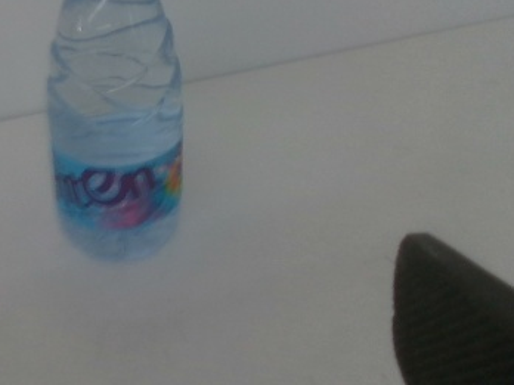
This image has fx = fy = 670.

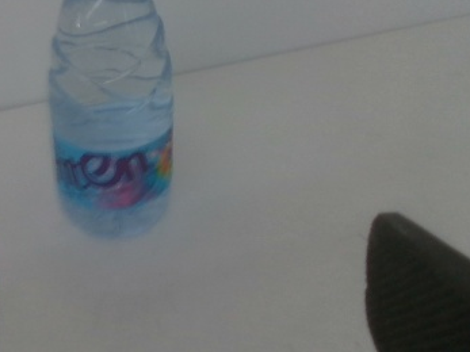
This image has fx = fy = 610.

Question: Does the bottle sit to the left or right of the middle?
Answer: left

